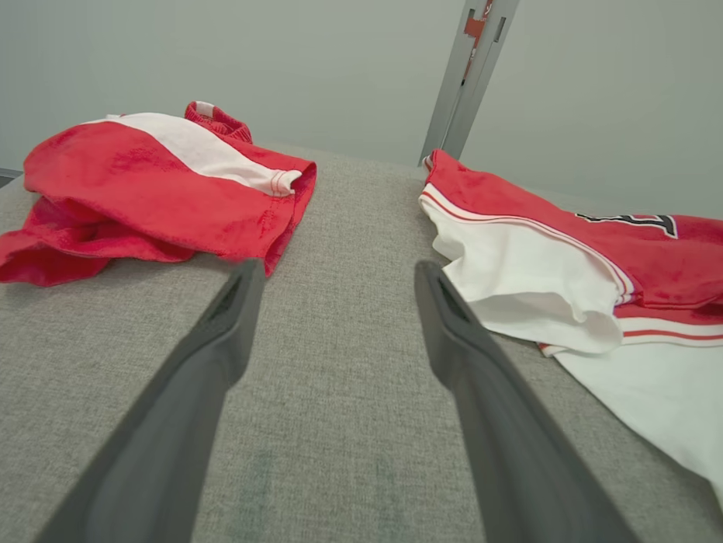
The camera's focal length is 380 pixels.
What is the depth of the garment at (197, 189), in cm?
25.5
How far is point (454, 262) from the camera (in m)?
0.23
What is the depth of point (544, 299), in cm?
20.6
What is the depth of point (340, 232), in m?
0.27
